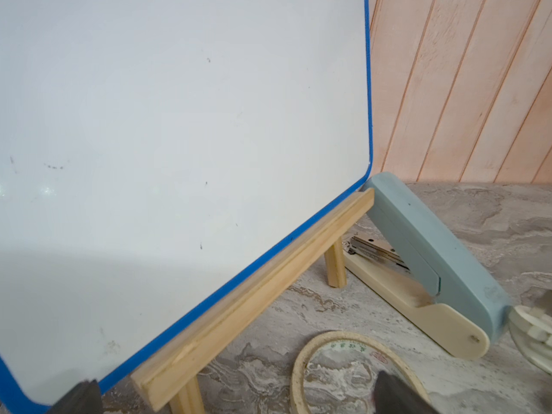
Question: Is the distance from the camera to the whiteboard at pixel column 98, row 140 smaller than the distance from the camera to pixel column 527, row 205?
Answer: yes

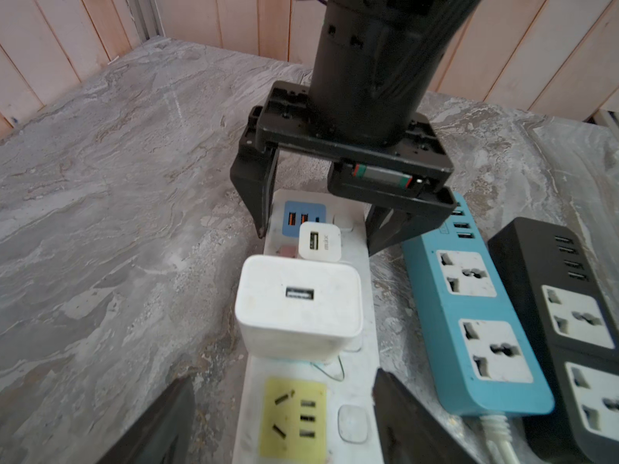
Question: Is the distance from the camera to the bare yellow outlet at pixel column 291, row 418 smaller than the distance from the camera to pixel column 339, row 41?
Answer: no

